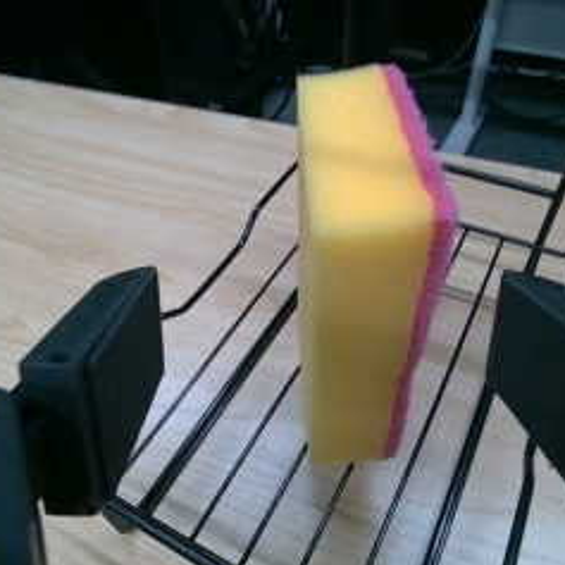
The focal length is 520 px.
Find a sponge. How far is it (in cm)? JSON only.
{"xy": [377, 201], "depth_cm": 10.6}
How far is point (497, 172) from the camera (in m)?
0.346
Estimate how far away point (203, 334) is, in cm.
26.8
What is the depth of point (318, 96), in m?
0.139
